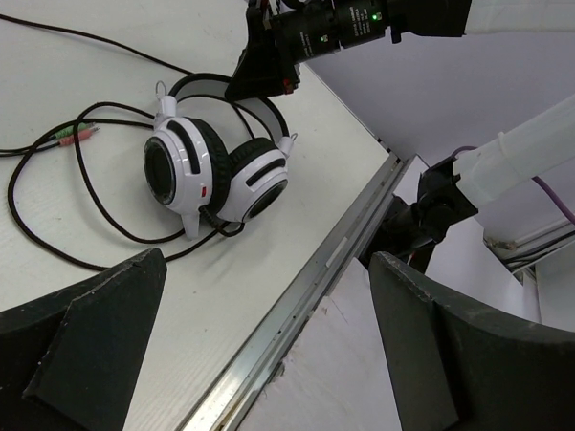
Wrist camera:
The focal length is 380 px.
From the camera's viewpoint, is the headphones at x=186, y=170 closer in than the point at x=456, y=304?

no

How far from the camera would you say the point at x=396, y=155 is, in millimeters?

The depth is 836 millimeters.

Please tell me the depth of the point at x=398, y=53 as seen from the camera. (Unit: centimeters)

Maybe 73.3 centimeters.

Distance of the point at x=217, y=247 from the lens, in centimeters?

Looks like 40.9 centimeters.

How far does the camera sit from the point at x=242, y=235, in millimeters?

Depth: 438 millimeters.

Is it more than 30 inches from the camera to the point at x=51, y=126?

no

